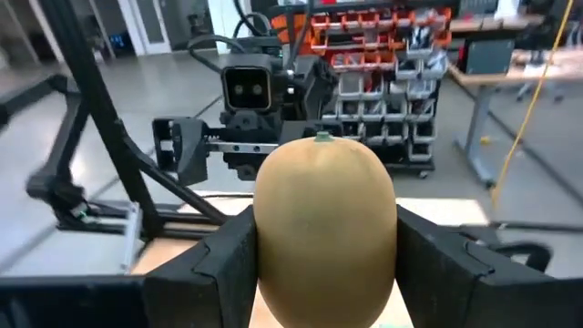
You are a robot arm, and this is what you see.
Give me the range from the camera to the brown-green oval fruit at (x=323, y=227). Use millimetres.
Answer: 79
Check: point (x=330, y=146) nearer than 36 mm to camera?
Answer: no
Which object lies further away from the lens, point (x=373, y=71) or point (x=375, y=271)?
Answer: point (x=373, y=71)
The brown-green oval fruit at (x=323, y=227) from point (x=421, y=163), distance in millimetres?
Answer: 2343
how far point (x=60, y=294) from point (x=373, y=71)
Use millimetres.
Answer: 2176
